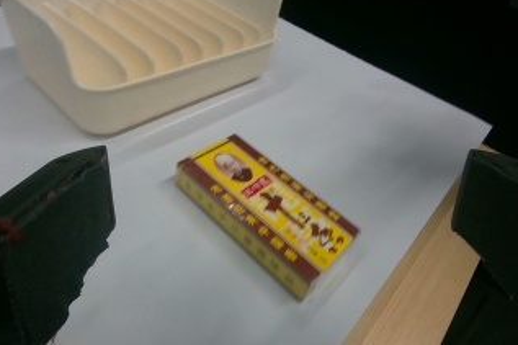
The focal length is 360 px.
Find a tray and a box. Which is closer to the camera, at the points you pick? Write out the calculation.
Tray: pixel (100, 103), depth ≈ 25.7 cm
Box: pixel (268, 213), depth ≈ 22.9 cm
Comparison: 22.9 < 25.7
Answer: box
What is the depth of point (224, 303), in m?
0.203
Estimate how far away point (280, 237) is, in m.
0.217
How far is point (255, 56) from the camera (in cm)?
36.5
